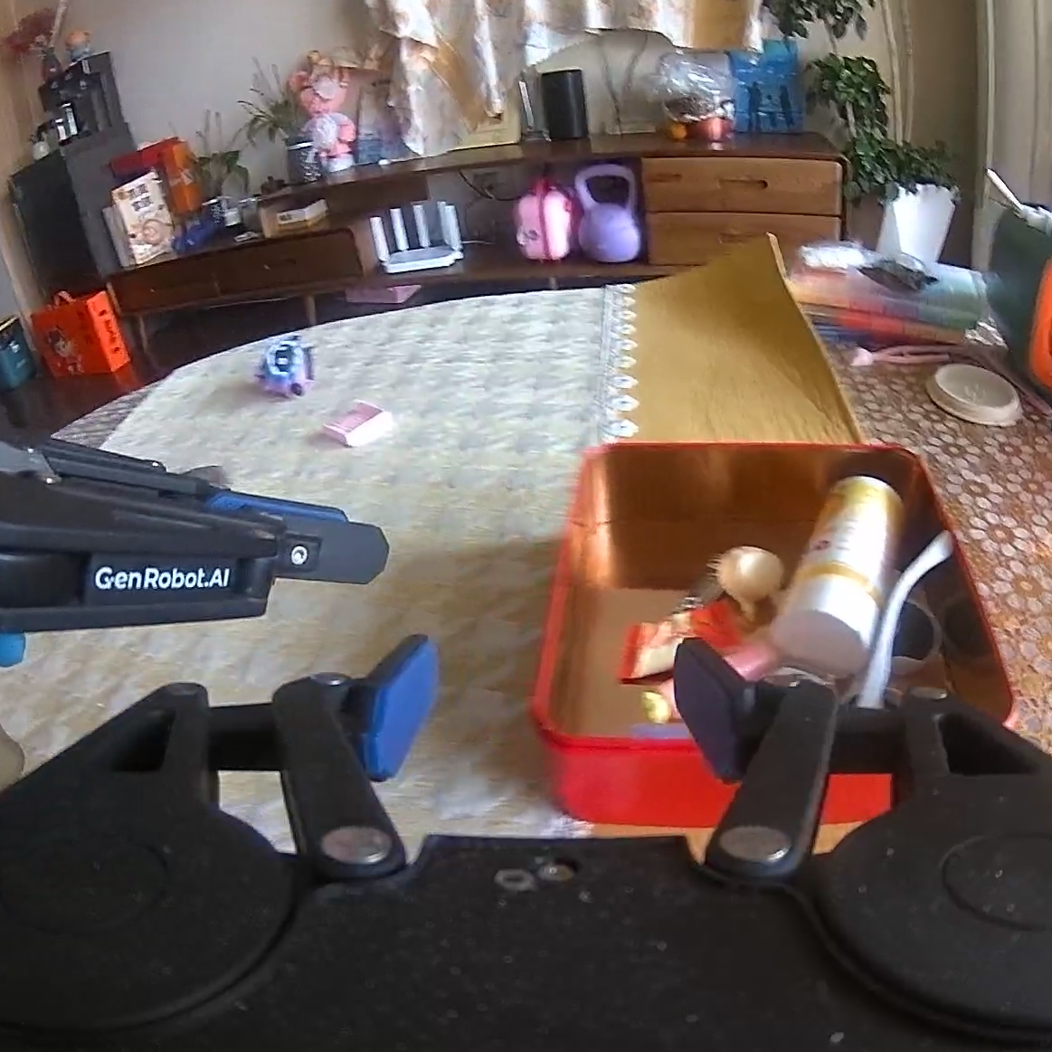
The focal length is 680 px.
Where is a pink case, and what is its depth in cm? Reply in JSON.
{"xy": [544, 230], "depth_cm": 170.2}
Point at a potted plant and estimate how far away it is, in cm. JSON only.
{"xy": [887, 119], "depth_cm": 141.3}
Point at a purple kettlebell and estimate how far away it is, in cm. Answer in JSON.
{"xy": [611, 215], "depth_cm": 164.4}
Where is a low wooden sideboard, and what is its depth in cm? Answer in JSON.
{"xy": [480, 230], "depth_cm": 199.7}
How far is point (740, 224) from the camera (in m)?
1.552
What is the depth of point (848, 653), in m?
0.260
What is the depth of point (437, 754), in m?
0.284
